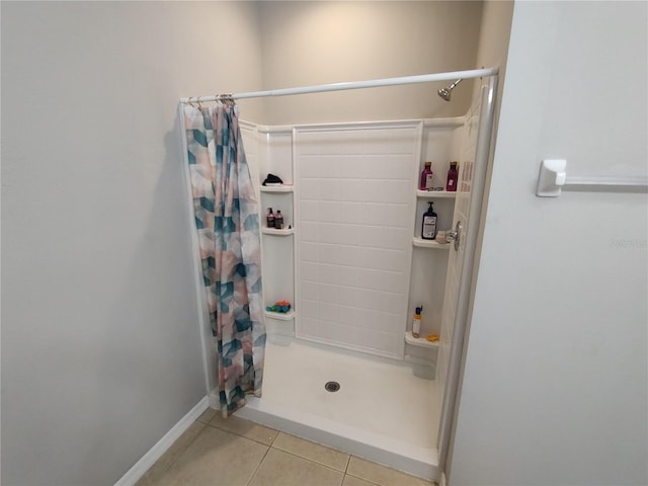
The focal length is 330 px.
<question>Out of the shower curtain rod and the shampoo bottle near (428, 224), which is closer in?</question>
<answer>shower curtain rod</answer>
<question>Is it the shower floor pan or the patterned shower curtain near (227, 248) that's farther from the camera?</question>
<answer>shower floor pan</answer>
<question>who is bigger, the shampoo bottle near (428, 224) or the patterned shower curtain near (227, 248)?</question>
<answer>patterned shower curtain</answer>
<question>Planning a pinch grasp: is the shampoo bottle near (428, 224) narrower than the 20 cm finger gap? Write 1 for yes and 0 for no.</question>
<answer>1</answer>
